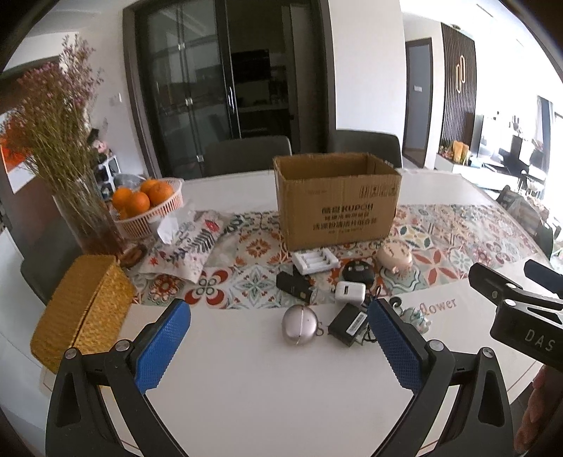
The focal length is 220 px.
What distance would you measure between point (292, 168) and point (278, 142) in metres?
0.397

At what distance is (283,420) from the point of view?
0.652 ft

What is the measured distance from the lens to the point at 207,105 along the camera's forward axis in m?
1.366

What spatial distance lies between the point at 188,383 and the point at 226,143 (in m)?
0.834

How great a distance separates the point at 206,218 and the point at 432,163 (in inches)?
123.76

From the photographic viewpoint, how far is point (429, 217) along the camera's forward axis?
49.4 cm

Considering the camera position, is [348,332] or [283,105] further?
[283,105]

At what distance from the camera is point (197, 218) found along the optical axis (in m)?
0.442

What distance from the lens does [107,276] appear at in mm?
289

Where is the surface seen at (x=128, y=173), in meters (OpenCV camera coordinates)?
(-1.350, -0.587, 1.539)

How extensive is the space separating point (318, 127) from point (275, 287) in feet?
5.357

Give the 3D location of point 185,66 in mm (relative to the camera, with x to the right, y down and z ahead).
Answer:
(-712, -1311, 1139)

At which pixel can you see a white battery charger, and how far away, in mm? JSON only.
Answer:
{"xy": [316, 261], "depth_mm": 390}

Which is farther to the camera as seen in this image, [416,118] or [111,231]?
[416,118]

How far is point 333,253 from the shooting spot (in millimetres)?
423

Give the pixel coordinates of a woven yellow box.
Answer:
[79, 309]

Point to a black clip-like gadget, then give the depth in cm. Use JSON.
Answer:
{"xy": [294, 285], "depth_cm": 33.8}

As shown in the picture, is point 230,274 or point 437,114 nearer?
point 230,274

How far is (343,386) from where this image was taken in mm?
226

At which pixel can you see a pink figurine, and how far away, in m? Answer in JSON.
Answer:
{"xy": [394, 259], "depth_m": 0.345}

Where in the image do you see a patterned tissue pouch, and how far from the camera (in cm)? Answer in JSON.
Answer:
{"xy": [190, 243], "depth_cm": 39.1}

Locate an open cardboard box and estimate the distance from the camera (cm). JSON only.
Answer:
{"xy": [336, 200], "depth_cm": 36.6}

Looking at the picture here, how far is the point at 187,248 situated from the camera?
1.248 feet
